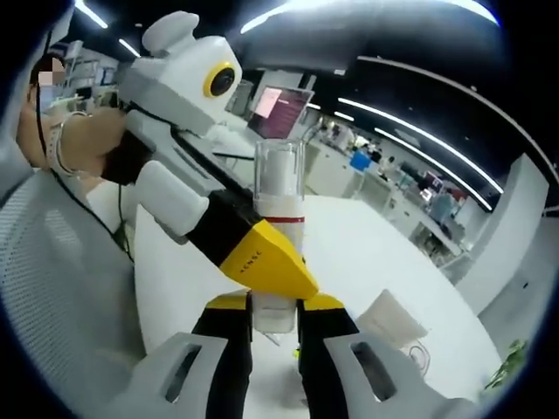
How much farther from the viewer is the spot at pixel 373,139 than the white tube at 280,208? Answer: About 4.39 meters.
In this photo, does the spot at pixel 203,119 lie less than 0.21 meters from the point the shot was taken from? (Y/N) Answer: Y.
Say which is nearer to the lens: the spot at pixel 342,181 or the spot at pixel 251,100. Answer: The spot at pixel 342,181.
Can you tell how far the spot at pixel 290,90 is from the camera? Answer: About 0.56 meters.
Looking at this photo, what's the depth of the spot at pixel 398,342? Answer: About 0.10 meters.
